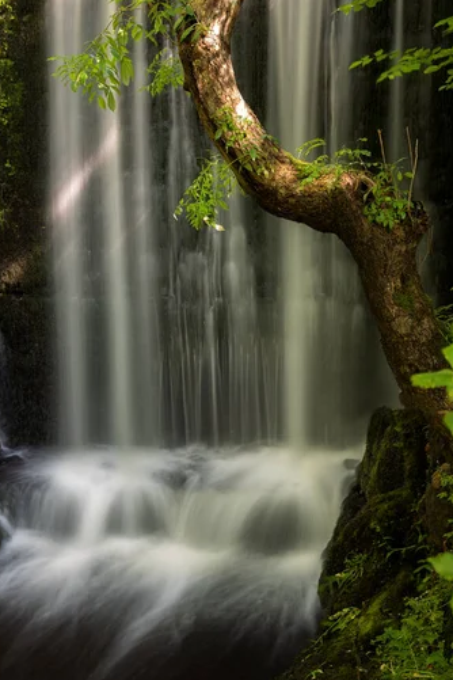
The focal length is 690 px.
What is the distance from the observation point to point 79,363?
28.5 ft

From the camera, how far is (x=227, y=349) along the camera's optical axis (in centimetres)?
837

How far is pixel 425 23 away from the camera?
22.9ft

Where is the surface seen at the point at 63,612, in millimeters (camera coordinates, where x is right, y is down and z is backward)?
(-1291, 2152, -5507)

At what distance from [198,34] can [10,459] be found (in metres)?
5.92

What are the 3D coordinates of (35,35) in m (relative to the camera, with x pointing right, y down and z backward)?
(-2.37, -3.77, -8.51)

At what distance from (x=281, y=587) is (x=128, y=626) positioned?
123cm

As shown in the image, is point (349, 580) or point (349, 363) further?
point (349, 363)

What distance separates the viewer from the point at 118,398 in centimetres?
869

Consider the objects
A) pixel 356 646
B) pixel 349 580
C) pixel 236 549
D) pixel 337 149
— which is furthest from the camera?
pixel 337 149

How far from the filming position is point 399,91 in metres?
7.23

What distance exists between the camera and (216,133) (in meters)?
3.60

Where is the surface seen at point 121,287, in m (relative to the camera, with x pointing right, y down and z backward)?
(-1.30, -0.65, -8.55)

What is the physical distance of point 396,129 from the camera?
7.29 metres

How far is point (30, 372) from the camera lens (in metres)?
8.71

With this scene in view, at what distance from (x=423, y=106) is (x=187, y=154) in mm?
2750

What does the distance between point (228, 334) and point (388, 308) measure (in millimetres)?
4890

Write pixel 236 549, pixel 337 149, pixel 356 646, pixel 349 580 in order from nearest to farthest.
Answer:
pixel 356 646
pixel 349 580
pixel 236 549
pixel 337 149

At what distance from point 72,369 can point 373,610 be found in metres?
5.81

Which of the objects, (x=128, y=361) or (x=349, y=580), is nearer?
(x=349, y=580)

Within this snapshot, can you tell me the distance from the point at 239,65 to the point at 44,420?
192 inches

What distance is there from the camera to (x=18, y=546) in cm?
660

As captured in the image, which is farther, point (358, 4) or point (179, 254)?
point (179, 254)
